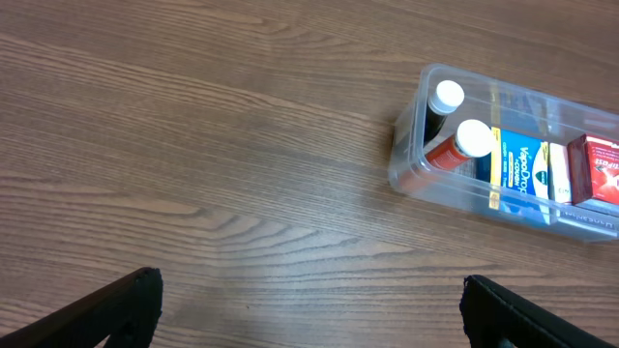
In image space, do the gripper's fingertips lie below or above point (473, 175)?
below
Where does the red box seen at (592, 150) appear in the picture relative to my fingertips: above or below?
above
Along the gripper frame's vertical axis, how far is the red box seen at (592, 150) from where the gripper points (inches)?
down by 2.6
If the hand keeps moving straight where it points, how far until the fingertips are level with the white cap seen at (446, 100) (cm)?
23.8
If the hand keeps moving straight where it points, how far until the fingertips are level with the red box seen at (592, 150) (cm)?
27.9
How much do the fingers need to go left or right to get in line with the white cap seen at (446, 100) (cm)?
right by 13.3
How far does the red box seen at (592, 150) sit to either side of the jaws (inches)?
right by 13.3
